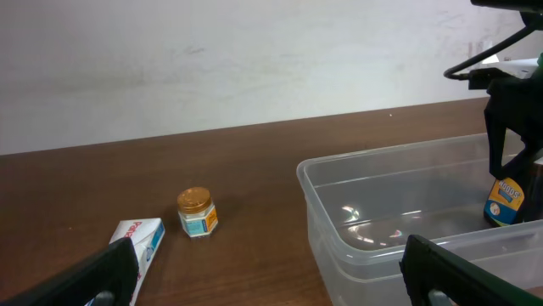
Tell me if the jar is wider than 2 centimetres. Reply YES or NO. YES
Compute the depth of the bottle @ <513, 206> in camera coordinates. About 28.9 centimetres
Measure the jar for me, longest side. About 6.0 centimetres
